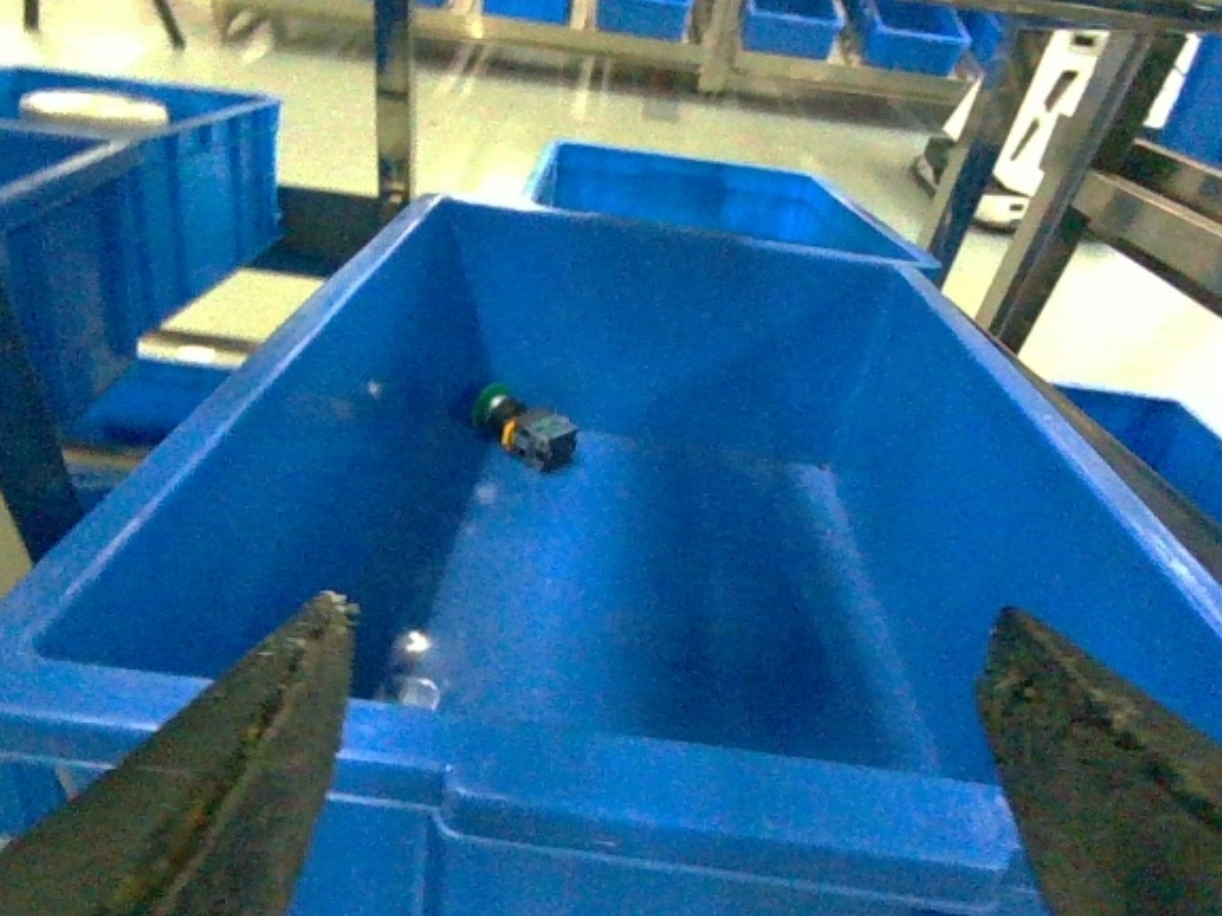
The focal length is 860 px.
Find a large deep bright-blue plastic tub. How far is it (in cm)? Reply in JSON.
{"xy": [702, 662], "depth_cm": 46.5}
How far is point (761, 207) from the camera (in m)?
1.006
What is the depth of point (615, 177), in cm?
98.4
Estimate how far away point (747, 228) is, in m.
1.014
